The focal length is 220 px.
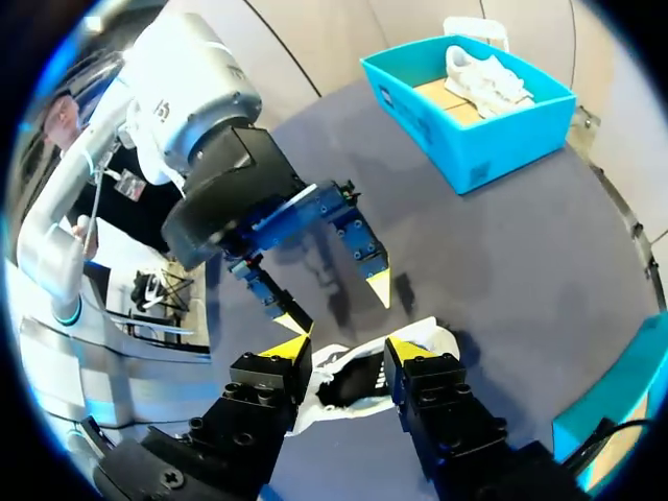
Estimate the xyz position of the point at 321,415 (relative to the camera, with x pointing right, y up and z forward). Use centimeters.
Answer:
(-3.1, -18.2, 20.3)

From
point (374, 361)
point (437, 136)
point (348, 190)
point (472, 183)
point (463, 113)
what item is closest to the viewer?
point (348, 190)

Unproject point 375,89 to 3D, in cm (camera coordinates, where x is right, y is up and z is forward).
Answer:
(6.2, 40.0, 41.1)

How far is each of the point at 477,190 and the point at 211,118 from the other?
0.369m

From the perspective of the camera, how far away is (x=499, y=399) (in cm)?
20.3

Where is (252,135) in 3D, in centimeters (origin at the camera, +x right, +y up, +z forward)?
(-6.5, 8.2, 12.1)

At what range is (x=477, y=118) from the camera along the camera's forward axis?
1.128 feet

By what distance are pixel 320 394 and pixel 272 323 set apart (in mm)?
204

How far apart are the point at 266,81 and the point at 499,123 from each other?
152.5 centimetres

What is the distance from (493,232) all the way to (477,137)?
14.6 cm

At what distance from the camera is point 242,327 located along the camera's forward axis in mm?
417

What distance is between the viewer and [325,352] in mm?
315

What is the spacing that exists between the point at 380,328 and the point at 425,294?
0.082 metres

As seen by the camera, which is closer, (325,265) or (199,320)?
(325,265)

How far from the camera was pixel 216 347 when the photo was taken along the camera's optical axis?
435mm

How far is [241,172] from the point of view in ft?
0.342

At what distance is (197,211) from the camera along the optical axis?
8.5 cm

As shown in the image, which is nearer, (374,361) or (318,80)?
(374,361)

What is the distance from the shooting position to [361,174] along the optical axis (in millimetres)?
415

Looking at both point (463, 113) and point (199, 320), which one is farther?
point (199, 320)

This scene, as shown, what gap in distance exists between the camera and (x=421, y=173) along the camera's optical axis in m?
0.363

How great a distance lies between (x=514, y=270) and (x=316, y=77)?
1520mm

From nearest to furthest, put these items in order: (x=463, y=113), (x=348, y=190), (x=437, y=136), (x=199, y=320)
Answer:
1. (x=348, y=190)
2. (x=437, y=136)
3. (x=463, y=113)
4. (x=199, y=320)
